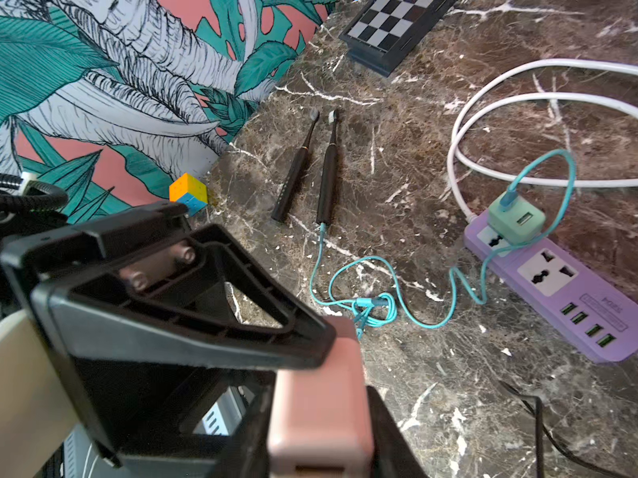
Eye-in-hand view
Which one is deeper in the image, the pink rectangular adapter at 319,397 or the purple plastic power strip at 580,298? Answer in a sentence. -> It's the purple plastic power strip.
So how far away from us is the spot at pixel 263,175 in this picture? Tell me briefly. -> Close to 21.5 inches.
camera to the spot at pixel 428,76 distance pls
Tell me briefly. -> Around 17.2 inches.
